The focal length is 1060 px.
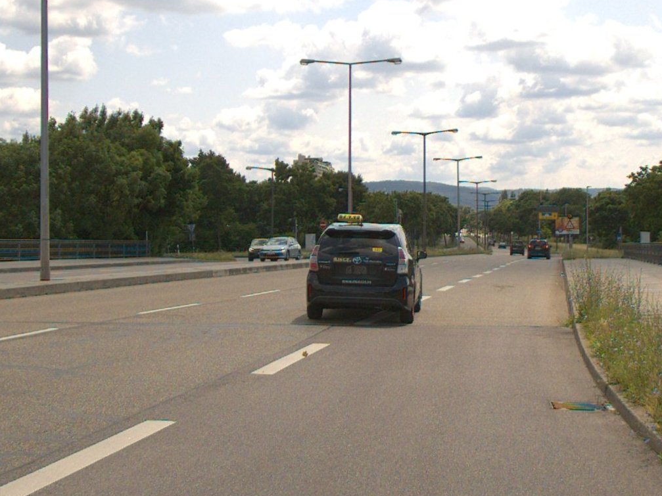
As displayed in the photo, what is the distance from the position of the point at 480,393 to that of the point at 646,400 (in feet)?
5.67

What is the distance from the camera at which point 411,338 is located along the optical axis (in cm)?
1479

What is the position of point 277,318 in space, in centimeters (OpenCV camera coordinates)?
(-87, 109, 1727)

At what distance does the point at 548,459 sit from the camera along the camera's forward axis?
7.20m

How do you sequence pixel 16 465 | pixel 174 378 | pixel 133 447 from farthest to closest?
pixel 174 378 → pixel 133 447 → pixel 16 465

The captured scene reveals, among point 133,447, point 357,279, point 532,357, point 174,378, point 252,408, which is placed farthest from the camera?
point 357,279

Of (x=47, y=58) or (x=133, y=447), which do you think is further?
(x=47, y=58)

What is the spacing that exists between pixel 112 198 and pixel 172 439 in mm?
66532

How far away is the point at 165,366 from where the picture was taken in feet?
37.6

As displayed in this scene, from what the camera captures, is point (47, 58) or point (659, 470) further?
point (47, 58)

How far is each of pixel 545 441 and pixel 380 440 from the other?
124 centimetres

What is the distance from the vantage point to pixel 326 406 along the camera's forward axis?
30.3 feet

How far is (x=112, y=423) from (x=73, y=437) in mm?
761

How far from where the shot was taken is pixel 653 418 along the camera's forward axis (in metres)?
7.99

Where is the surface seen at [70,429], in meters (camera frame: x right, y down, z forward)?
(-1.93, 1.28, 7.92)

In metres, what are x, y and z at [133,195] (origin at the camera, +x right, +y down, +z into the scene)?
(-14.22, -3.58, 75.98)

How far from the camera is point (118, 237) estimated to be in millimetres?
68485

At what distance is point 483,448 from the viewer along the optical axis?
7582 millimetres

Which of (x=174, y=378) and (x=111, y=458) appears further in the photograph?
(x=174, y=378)

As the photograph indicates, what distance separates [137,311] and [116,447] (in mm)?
11016

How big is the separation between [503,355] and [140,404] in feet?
17.3

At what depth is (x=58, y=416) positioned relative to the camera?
8.56m

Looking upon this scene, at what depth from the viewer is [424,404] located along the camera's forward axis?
31.4ft
